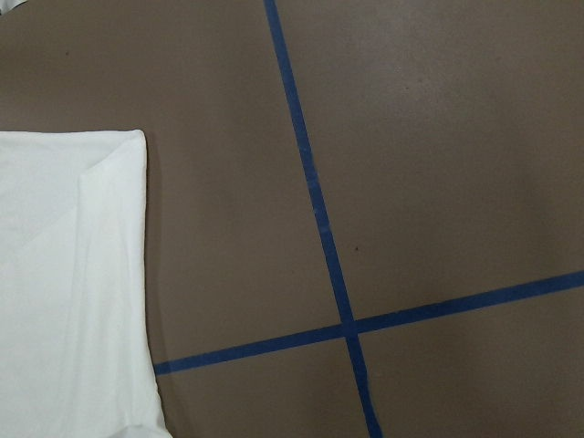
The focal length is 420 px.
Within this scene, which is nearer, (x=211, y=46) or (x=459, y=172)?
(x=459, y=172)

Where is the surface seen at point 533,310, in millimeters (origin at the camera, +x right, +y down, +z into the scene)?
(164, 64, 288)

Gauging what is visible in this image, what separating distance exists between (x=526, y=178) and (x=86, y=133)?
0.39 meters

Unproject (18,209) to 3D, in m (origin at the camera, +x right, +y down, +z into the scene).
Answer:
(-0.276, -0.008, 0.423)

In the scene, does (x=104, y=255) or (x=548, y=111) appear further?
(x=104, y=255)

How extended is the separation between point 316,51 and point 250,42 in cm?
6.1

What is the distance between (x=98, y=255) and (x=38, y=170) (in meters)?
0.12

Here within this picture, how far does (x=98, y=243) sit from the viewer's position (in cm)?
38.5

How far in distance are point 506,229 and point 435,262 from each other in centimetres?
5.4

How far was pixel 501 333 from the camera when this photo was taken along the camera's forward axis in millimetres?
292

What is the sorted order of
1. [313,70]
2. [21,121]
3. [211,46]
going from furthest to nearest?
[21,121]
[211,46]
[313,70]

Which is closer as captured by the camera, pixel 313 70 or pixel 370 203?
pixel 370 203

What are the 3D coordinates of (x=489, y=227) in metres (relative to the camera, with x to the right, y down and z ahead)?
(0.140, 0.007, 0.300)

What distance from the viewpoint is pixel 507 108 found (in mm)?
305

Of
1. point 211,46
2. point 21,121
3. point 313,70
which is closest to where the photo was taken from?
point 313,70

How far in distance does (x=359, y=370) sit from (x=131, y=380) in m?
0.19

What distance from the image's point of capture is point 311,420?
12.67 inches

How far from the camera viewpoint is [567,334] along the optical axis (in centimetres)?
28.1

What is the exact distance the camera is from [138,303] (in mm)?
368

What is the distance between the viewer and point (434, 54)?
1.060 feet

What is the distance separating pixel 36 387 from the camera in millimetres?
392

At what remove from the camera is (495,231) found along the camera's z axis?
0.981 feet

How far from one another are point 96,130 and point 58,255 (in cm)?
12.5
